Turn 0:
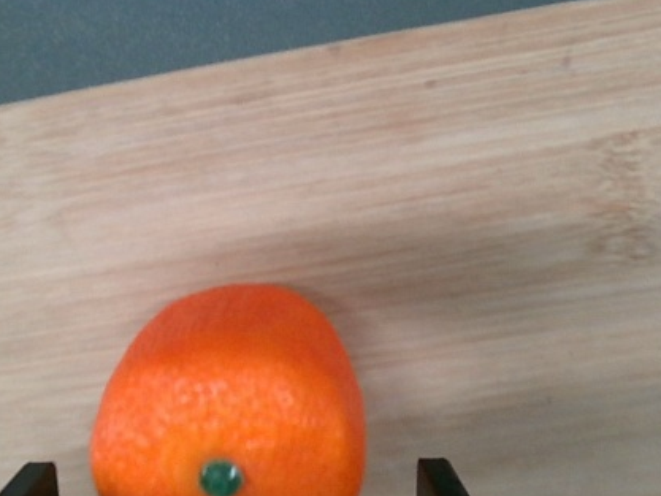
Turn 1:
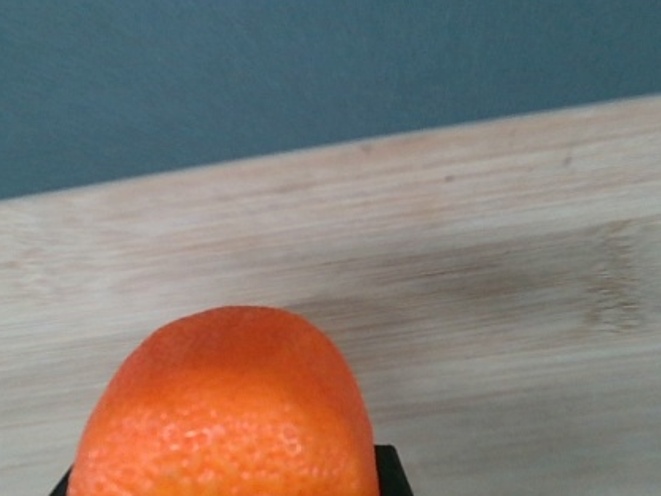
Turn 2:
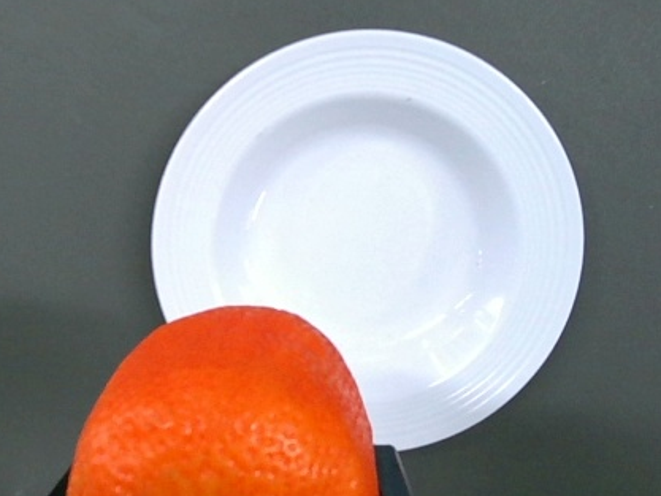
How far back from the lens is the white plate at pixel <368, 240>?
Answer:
roughly 34.0 cm
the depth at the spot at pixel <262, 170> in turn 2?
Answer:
roughly 32.3 cm
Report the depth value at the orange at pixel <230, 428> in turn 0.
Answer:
roughly 12.6 cm
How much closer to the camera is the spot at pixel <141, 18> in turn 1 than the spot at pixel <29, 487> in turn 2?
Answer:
17.6 cm
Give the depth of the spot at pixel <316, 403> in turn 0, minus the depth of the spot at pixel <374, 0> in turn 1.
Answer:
-6.3 cm
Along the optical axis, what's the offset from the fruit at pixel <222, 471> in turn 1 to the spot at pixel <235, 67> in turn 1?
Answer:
roughly 8.8 cm
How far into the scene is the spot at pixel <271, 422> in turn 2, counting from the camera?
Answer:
roughly 11.4 cm
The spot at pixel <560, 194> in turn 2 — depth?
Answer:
roughly 31.4 cm
